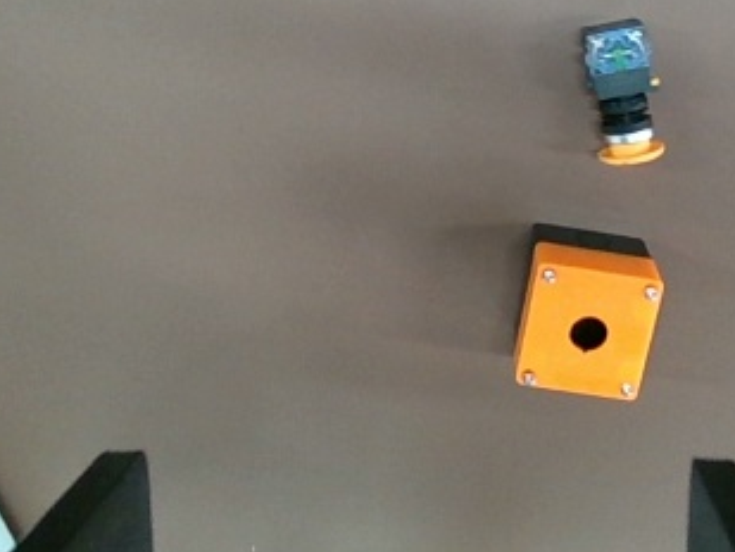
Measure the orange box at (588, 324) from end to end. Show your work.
Actual span: about 9.5 cm
Edges: (578, 394), (602, 234)
Apparent span = sqrt((602 - 578)^2 + (394 - 234)^2) = 162 px
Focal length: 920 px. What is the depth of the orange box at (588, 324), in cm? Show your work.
Depth = focal length * actual span / apparent span = 920 * 9.5 / 162 = 54.0 cm
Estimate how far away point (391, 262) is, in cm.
57.6
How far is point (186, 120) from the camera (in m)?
0.549
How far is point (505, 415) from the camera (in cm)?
60.8
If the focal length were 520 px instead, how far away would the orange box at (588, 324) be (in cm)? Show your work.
Depth = focal length * actual span / apparent span = 520 * 9.5 / 162 = 30.5 cm
